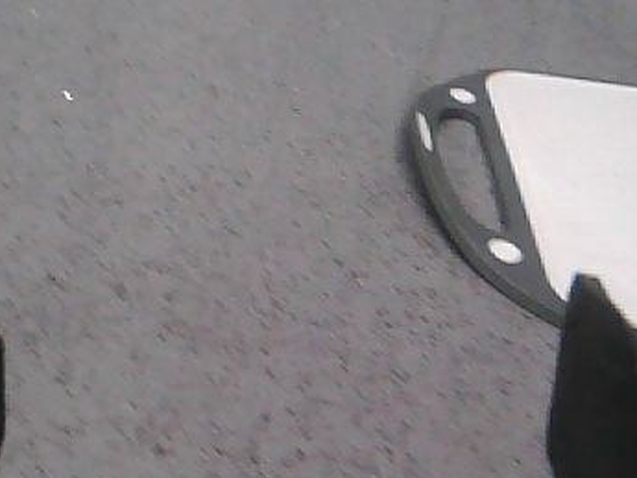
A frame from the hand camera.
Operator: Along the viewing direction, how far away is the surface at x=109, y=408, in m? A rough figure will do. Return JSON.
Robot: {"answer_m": 0.33}
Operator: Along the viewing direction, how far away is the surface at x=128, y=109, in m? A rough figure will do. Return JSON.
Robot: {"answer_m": 0.49}
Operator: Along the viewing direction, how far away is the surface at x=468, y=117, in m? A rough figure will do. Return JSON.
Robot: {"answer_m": 0.54}
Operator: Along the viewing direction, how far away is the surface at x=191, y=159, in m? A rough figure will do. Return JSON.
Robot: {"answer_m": 0.46}
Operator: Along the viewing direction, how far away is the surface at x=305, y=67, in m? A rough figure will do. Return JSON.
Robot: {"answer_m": 0.56}
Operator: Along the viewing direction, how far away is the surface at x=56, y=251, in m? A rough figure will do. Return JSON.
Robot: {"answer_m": 0.39}
